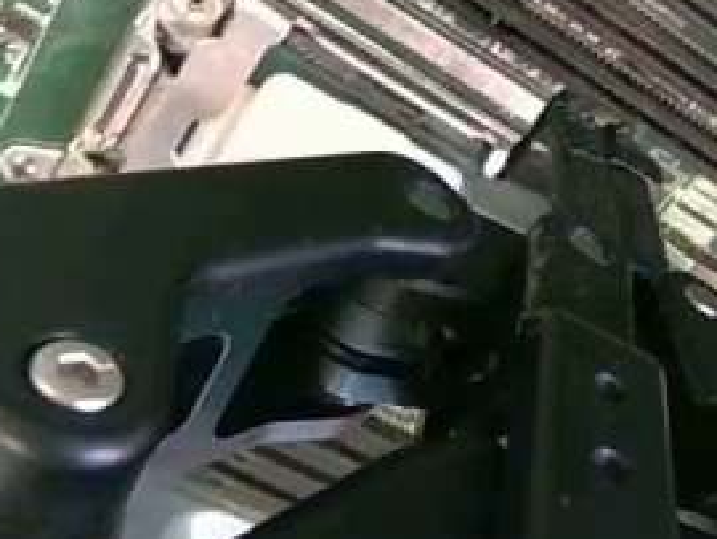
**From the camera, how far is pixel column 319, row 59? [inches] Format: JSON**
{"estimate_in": 6.9}

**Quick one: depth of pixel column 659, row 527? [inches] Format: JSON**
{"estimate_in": 3.0}

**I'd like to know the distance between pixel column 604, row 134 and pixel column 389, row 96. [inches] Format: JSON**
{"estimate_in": 1.7}

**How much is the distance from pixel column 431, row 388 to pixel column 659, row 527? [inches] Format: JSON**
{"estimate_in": 1.5}

